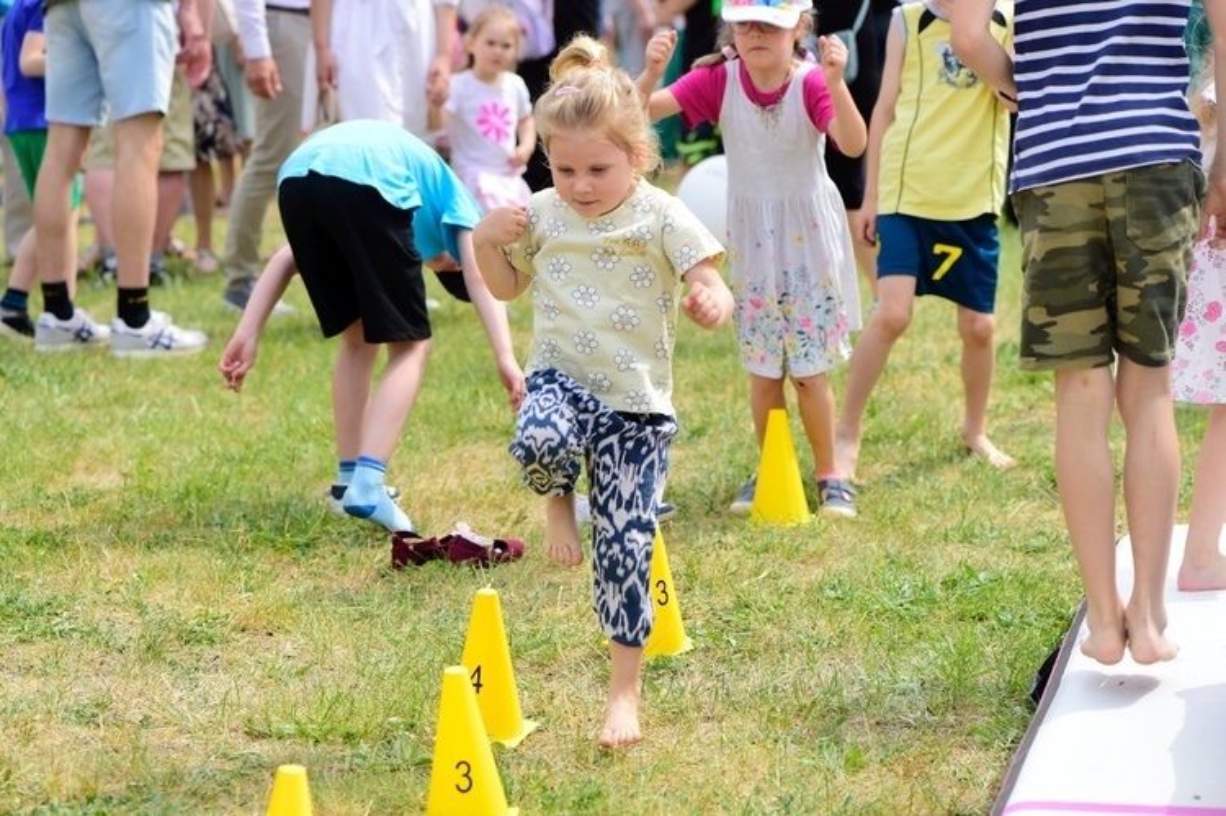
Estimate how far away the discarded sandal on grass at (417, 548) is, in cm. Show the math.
Endpoints: (390, 551), (444, 551)
True span ≈ 15.7 cm
Span in the image = 444 - 390 = 54 px
Focal length ≈ 3350 px
Distance = focal length · true span / span in the image = 3350 · 15.7 / 54 = 974.0 cm
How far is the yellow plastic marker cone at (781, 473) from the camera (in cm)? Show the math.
Endpoints: (770, 409), (798, 524)
True span ≈ 37.9 cm
Span in the image = √((798 - 770)² + (524 - 409)²) = 118 px
Distance = focal length · true span / span in the image = 3350 · 37.9 / 118 = 1076.0 cm
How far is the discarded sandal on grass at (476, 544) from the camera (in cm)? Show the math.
Endpoints: (441, 537), (515, 560)
True span ≈ 22.6 cm
Span in the image = √((515 - 441)² + (560 - 537)²) = 77 px
Distance = focal length · true span / span in the image = 3350 · 22.6 / 77 = 983.2 cm
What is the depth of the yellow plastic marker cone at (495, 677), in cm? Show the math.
Endpoints: (475, 593), (521, 742)
True span ≈ 34.2 cm
Span in the image = √((521 - 475)² + (742 - 593)²) = 156 px
Distance = focal length · true span / span in the image = 3350 · 34.2 / 156 = 734.4 cm
